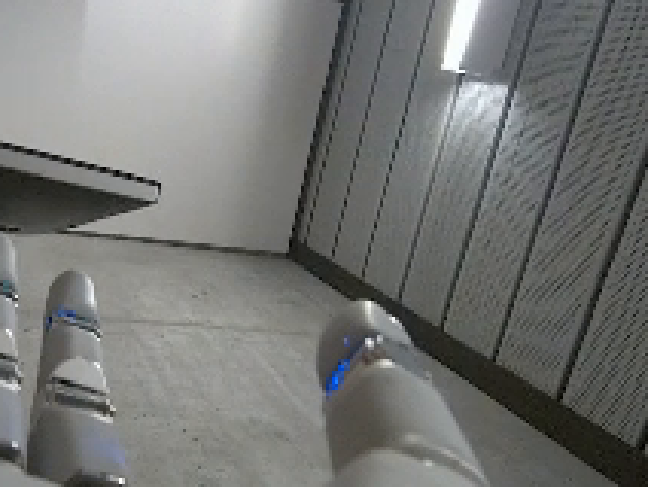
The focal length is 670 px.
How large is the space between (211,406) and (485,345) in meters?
0.83

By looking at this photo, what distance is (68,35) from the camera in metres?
2.09

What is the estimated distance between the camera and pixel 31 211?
32.83 inches

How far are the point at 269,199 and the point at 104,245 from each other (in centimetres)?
67.2

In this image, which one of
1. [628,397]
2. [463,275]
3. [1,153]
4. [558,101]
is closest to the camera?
[1,153]

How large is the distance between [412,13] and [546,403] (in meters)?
1.14

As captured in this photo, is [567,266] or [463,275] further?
[463,275]

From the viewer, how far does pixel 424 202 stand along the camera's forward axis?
7.084 ft

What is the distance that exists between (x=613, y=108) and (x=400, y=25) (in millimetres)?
791

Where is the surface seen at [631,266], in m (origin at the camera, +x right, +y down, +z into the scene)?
(0.594, 0.052, 1.638)

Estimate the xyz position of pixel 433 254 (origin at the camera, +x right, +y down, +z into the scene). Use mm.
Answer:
(283, 35, 2113)

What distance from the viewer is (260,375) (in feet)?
5.26

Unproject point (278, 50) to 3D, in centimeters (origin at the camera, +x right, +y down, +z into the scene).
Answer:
(-18.3, -62.6, 248.1)

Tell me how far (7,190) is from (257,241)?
76.25 inches

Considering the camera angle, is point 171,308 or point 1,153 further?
point 171,308

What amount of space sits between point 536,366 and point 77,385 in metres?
1.77

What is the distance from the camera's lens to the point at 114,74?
220.7 cm

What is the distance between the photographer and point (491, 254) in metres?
1.93

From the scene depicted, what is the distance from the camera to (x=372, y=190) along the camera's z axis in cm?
236.1

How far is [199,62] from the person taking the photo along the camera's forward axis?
2.35 metres

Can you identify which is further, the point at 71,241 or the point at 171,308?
the point at 71,241

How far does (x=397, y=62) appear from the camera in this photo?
230.0 cm

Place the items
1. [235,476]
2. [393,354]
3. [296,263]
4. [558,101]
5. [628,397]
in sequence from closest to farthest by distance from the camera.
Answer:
[393,354] → [235,476] → [628,397] → [558,101] → [296,263]
